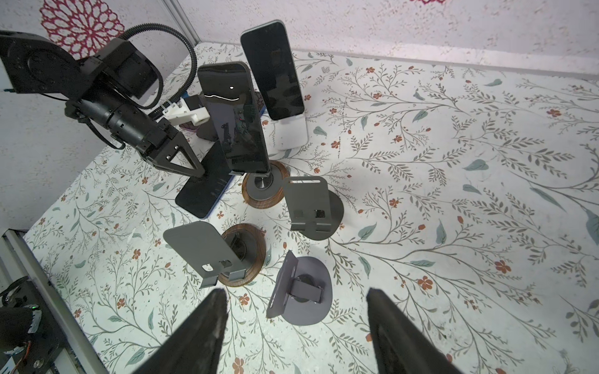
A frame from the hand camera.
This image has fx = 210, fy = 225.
I need to know whether the dark phone at column 236, row 119 is less than 0.15 m from the hand's fingertips.
(1) Yes
(2) No
Answer:
(2) No
lateral offset of the white stand at column 292, row 132 from the gripper fingers?
Answer:
0.006 m left
Along the gripper's forward direction, how far do the fingertips have left to the white stand at column 292, row 132?
(1) 0.233 m
(2) 0.359 m
Answer:
(2) 0.359 m
